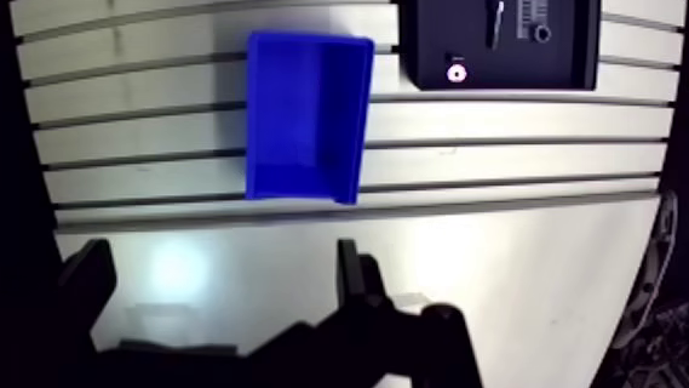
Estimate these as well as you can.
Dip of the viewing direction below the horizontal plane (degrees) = 66
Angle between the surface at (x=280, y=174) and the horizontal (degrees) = 69
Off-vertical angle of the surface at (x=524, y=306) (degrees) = 90
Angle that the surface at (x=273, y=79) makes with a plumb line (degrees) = 88
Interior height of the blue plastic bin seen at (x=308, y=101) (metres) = 0.072
